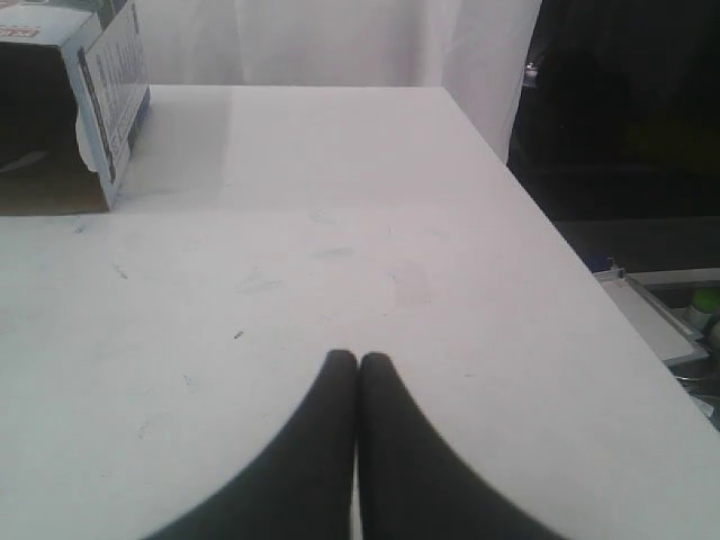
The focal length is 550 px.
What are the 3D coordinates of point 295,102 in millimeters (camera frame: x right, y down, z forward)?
(-75, -171, 663)

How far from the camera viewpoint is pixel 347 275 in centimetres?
39.5

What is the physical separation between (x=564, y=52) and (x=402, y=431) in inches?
52.64

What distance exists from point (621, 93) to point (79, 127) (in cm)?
127.2

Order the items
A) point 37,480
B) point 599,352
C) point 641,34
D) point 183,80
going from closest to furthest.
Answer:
point 37,480 → point 599,352 → point 183,80 → point 641,34

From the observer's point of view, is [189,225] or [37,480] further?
[189,225]

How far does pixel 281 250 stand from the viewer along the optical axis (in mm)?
417

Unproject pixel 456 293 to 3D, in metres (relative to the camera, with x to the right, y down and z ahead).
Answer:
(0.067, 0.033, 0.383)

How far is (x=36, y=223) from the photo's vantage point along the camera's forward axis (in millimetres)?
434

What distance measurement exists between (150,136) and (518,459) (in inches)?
18.51

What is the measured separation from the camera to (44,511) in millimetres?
248

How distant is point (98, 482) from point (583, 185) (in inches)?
55.36

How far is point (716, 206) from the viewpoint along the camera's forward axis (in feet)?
4.875

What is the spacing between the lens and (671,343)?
3.584ft

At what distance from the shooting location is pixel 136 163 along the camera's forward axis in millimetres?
523

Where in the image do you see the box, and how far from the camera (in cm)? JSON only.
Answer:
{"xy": [79, 107], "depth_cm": 39.8}

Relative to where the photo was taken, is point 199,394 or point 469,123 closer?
point 199,394

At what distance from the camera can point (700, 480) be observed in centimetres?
27.1
